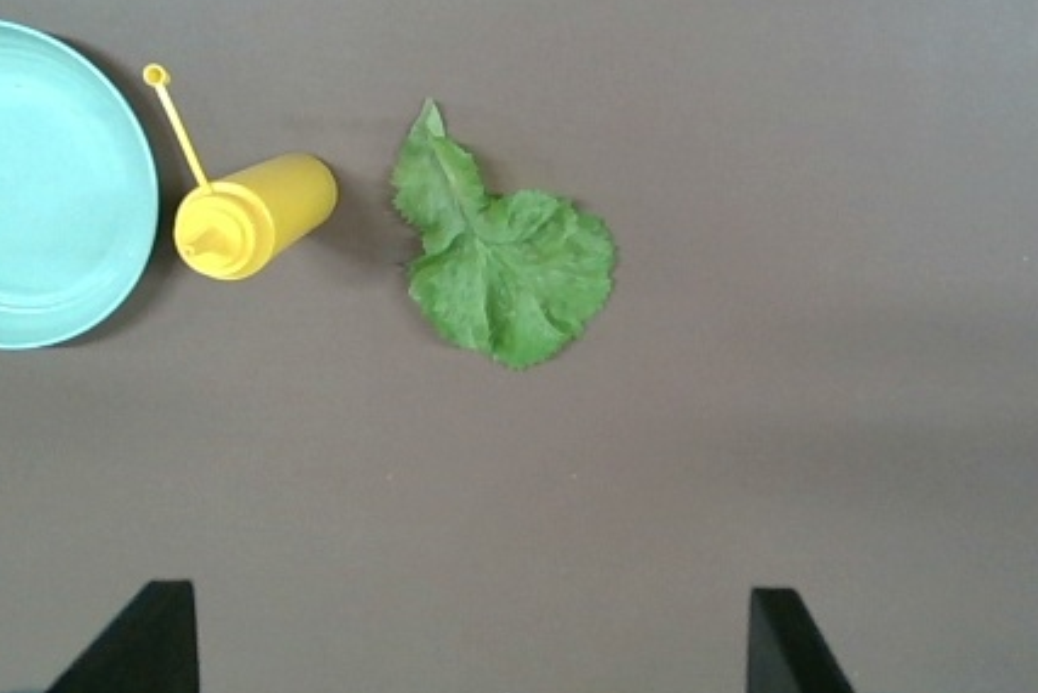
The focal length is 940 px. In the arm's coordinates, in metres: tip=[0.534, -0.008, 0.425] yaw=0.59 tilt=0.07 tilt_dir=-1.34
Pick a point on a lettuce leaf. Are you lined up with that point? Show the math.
Lettuce leaf: pixel (501, 266)
Spot straight below the gripper: (535, 243)
Error right in the image: about -0.021 m
Error up in the image: about -0.014 m
Image right, in the arm's axes = (cos(yaw), sin(yaw)) = (cos(0.59), sin(0.59)) = (0.831, 0.556)
Image up, in the arm's axes = (-sin(yaw), cos(yaw)) = (-0.556, 0.831)
Move = error right * image right + error up * image up = -0.021 * (0.831, 0.556) + (-0.014) * (-0.556, 0.831) = (-0.010, -0.023) m
New position = tip + move = (0.534, -0.008) + (-0.010, -0.023) = (0.524, -0.031) m
Distance to move = sqrt((-0.010)^2 + (-0.023)^2) = 0.025 m
Lined up (within 0.02 m)? 0.025 >= 0.02, so no
